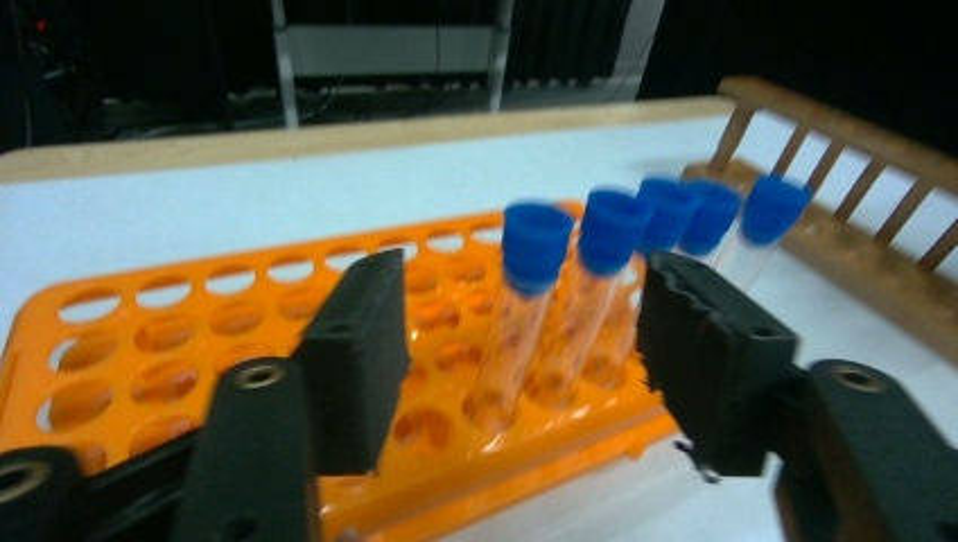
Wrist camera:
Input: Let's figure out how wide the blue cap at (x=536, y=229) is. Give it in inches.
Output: 0.5 in.
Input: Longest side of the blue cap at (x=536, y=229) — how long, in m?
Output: 0.022 m.
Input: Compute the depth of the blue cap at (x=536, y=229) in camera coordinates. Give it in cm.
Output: 11.1 cm.
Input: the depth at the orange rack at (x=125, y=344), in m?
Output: 0.160 m.
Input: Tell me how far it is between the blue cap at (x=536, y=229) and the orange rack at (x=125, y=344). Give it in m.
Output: 0.142 m.
